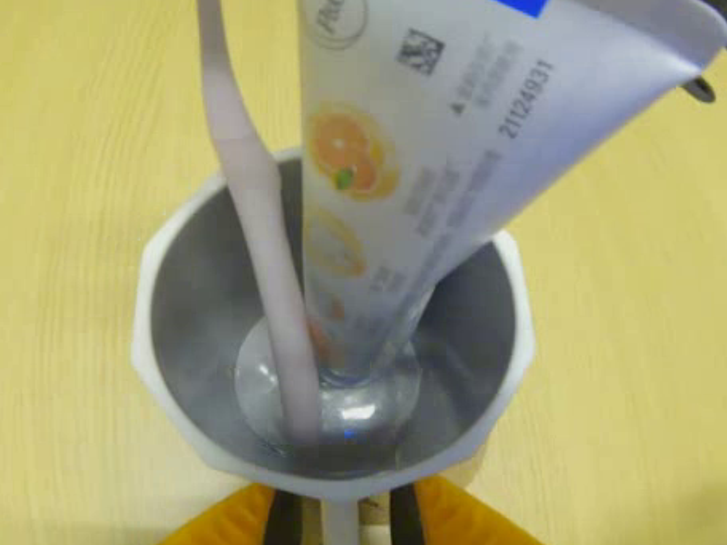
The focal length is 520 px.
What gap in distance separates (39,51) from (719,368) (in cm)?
51.0

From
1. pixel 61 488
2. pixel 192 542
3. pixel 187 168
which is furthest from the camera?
pixel 187 168

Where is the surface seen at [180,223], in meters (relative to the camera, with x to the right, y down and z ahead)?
(-0.039, -0.012, 0.104)

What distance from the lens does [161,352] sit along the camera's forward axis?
0.100 m

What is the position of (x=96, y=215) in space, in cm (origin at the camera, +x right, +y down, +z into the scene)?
(-13.6, -3.3, 23.3)

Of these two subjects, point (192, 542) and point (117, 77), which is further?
point (117, 77)

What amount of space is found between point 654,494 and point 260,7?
0.428m

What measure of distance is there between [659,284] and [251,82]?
11.11 inches

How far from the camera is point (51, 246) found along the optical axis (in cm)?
22.2

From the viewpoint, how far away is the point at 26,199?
229 millimetres

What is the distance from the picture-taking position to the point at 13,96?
0.833 ft

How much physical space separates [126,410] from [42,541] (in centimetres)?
8.6

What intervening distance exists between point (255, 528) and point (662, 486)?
0.230 metres

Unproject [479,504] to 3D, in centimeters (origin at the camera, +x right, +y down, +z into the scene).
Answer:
(3.1, 6.8, 11.8)

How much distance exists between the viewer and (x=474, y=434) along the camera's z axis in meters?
0.095

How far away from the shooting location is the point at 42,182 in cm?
23.5

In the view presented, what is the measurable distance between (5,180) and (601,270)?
0.343 m

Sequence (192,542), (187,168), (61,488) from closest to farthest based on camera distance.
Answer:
(192,542) → (61,488) → (187,168)

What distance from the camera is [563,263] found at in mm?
265

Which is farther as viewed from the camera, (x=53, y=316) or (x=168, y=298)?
(x=53, y=316)

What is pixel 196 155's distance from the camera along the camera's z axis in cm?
25.7

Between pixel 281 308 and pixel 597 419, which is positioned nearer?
pixel 281 308

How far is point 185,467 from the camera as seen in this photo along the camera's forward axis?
19.4 cm
